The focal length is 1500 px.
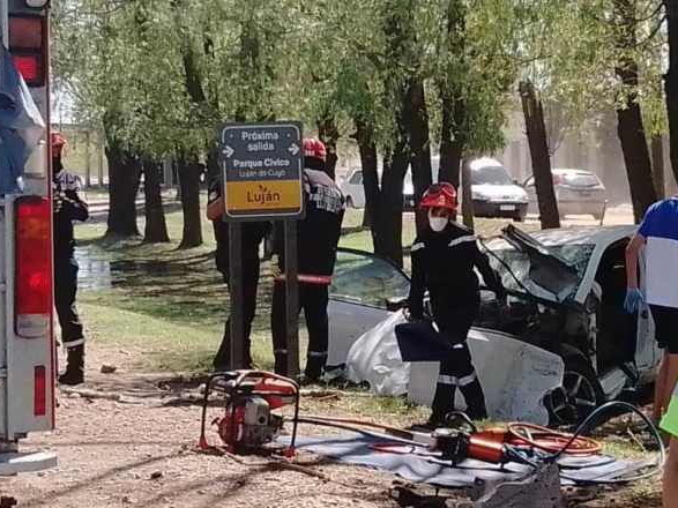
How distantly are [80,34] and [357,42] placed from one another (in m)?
5.90

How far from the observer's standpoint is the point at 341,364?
39.0ft

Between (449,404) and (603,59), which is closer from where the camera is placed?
(449,404)

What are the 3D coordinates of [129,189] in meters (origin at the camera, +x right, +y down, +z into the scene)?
(-5.57, -1.71, 40.32)

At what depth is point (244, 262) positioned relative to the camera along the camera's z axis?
1189 cm

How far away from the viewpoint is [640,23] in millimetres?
14996

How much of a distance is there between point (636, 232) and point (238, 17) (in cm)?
1295

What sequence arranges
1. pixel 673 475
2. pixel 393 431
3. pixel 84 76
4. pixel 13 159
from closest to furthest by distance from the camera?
1. pixel 673 475
2. pixel 13 159
3. pixel 393 431
4. pixel 84 76

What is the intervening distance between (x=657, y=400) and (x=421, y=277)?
174 centimetres

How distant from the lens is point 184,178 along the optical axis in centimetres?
3342

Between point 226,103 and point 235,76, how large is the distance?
0.89m

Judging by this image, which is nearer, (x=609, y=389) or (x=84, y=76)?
(x=609, y=389)

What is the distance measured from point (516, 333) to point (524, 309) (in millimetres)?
176

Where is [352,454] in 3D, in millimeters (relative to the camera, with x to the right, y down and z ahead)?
(80, 1149, 8600)

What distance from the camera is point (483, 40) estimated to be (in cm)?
1784

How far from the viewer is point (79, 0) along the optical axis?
23.3m

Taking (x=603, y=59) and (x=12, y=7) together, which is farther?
(x=603, y=59)

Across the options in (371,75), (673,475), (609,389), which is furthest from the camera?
(371,75)

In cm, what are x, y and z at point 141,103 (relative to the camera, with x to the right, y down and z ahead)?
(-333, -254, 2546)

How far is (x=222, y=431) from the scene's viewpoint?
27.8 ft

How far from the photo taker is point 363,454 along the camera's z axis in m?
8.60

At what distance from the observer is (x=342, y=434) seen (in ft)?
30.5

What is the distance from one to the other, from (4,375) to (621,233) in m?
6.84
